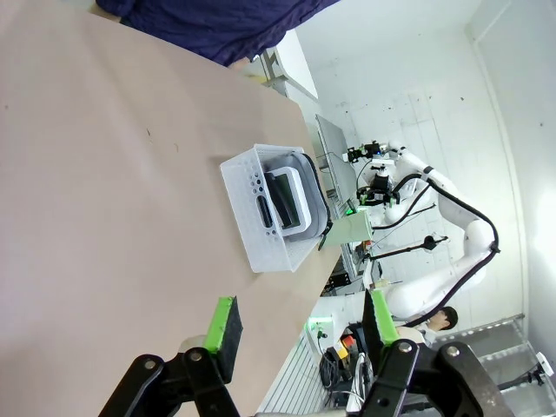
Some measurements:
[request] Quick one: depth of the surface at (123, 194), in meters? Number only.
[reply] 0.311
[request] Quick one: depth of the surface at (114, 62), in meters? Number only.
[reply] 0.324
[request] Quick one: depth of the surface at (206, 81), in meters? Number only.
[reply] 0.533
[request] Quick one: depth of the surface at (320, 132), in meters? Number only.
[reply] 1.869
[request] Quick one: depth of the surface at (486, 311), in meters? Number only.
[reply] 2.891
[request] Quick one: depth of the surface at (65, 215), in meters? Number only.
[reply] 0.238
